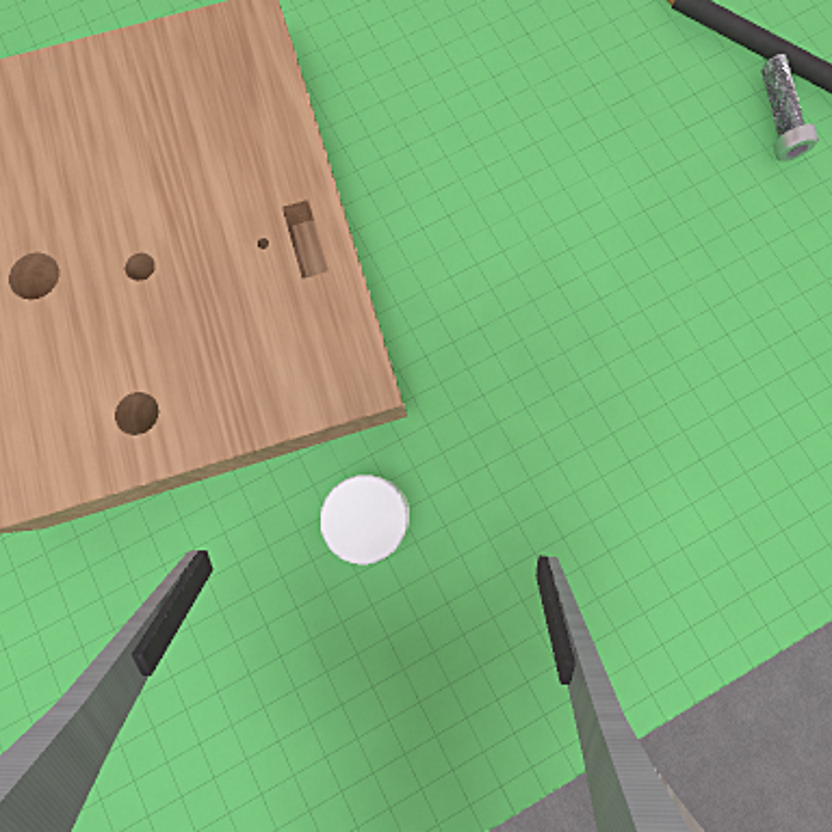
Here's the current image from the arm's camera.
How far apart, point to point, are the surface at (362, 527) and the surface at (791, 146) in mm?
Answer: 252
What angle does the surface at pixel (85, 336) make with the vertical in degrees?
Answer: 90
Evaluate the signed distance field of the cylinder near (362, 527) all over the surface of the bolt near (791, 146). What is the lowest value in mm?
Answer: 232
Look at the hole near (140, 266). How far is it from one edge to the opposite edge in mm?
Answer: 12
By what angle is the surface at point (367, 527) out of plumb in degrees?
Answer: 90
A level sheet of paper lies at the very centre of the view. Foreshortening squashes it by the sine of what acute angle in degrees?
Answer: 81
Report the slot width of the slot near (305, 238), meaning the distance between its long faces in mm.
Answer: 11
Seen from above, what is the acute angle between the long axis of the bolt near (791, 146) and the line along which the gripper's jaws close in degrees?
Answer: 82
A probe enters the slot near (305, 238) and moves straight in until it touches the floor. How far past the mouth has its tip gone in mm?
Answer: 13
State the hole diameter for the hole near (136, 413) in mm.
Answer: 16
